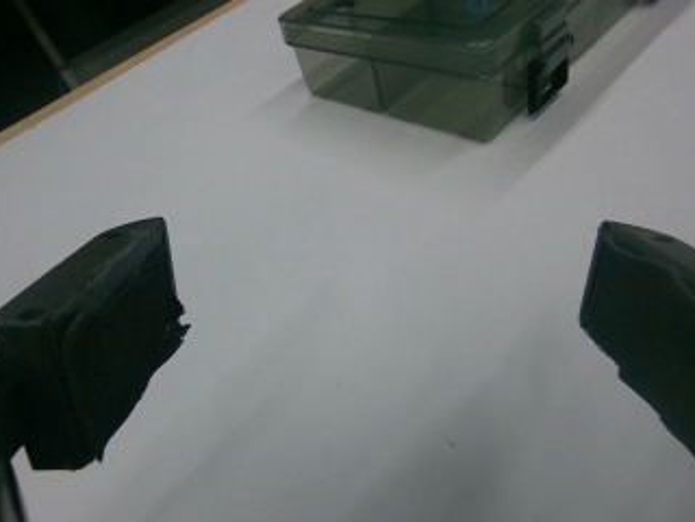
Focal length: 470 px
Which sits closer to the camera, the spot at pixel 448,501 or the box at pixel 428,55, in this frame?

the spot at pixel 448,501

How far from the camera would you say the spot at pixel 394,185 is, in centimetres?

20.9 cm

What is the distance between the camera and the spot at pixel 309,451, in centimetres?

13.6 cm

Give an estimate of the distance between the box at pixel 428,55 and the spot at pixel 309,451. In centimetres, please.

16.0 cm

Which one is closer up, the spot at pixel 537,140 or the spot at pixel 365,294?

the spot at pixel 365,294

